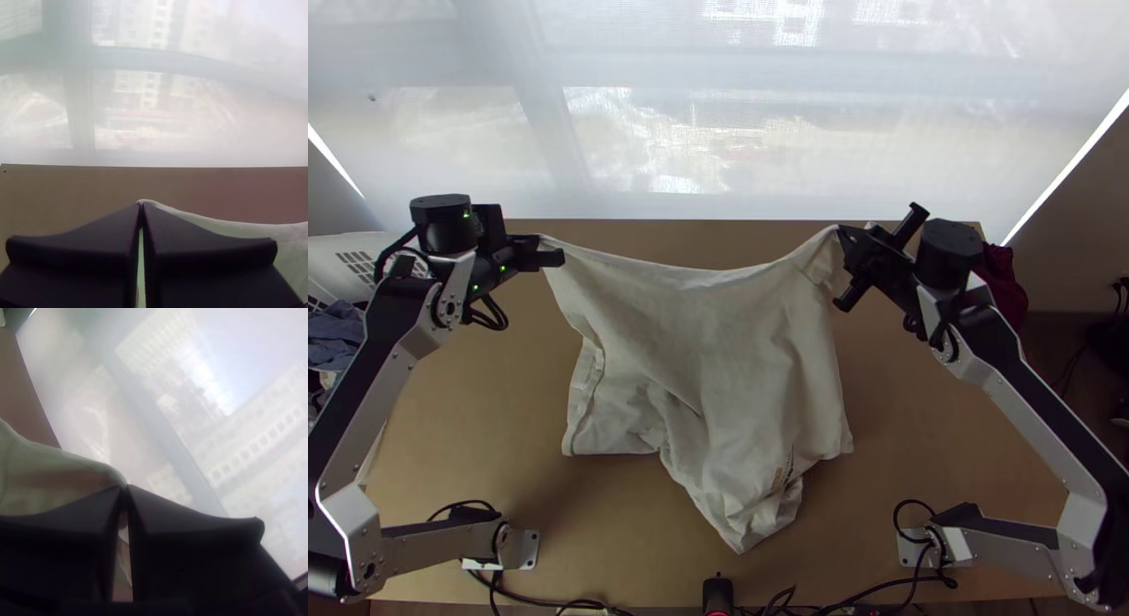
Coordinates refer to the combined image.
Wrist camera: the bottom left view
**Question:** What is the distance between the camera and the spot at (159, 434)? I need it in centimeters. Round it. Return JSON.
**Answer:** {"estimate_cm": 63}

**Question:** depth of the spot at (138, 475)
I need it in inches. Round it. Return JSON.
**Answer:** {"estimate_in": 27}

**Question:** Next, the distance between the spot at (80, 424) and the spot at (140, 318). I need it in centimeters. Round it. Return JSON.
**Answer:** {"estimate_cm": 48}

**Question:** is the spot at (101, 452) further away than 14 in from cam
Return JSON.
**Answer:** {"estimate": true}

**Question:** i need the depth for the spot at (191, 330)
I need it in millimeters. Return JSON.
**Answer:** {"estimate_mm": 530}

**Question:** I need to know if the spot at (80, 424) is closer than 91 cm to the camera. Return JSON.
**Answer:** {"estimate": true}

